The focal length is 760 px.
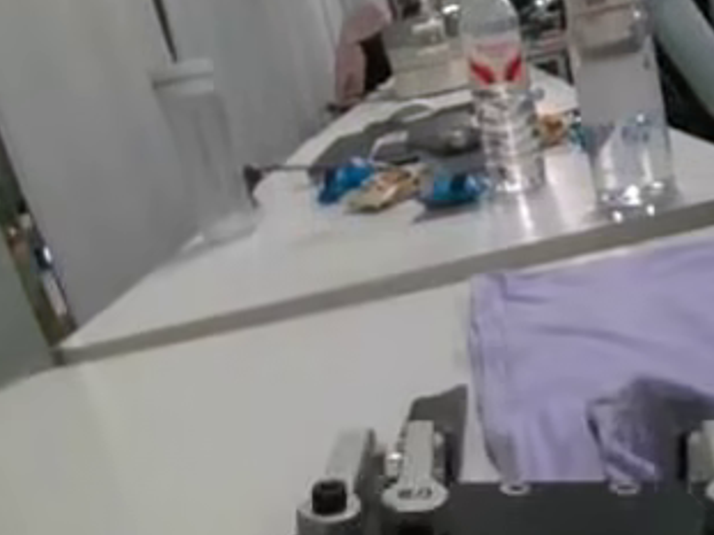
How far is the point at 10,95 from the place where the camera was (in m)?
2.042

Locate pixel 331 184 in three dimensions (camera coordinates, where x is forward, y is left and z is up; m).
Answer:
(0.940, 0.027, 0.101)

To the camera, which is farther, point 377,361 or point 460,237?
point 460,237

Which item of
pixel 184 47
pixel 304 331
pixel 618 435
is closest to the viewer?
pixel 618 435

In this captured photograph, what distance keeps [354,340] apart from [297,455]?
125 millimetres

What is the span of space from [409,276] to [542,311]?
0.545 ft

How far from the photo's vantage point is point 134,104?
2649 millimetres

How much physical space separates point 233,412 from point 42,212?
1788 mm

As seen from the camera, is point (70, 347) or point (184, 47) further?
point (184, 47)

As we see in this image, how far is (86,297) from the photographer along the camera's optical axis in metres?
2.162

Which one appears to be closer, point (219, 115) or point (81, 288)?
point (219, 115)

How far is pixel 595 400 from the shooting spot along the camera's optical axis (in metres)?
0.311

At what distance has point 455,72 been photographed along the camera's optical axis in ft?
6.946

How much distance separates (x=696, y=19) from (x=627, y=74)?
1691 millimetres

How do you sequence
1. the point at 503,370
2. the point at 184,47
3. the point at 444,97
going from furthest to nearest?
the point at 184,47
the point at 444,97
the point at 503,370

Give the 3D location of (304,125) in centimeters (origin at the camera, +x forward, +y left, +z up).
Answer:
(460.2, 29.2, 84.4)

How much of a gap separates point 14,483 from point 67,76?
2.106 metres

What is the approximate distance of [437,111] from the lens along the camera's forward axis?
1.594 metres

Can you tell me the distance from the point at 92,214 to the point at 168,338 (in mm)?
1763

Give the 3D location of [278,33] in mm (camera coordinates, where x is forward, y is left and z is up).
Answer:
(4483, 432, 1353)

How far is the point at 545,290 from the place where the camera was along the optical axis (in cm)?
45.6

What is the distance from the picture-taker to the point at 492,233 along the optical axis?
610 millimetres

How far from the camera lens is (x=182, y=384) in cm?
48.5
